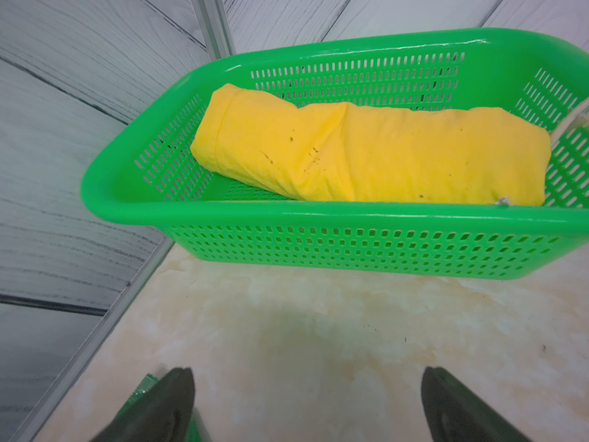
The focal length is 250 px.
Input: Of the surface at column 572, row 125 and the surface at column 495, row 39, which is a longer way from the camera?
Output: The surface at column 495, row 39
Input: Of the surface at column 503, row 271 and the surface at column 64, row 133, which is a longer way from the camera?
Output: The surface at column 64, row 133
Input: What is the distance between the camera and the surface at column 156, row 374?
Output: Roughly 18 cm
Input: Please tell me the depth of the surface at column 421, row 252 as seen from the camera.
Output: Roughly 17 cm
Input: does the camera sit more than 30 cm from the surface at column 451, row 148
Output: No
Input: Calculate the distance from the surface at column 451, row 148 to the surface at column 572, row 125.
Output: Roughly 8 cm
